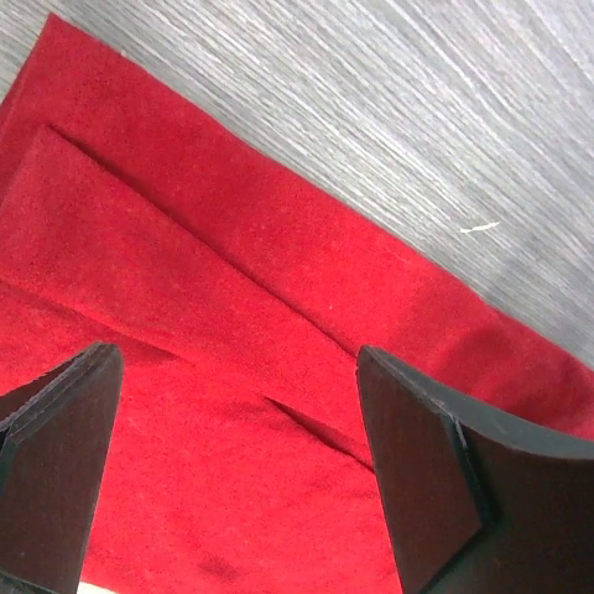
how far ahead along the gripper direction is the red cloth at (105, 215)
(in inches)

Approximately 2.6 in.

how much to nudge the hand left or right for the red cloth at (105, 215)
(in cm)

5.2 cm to the left.

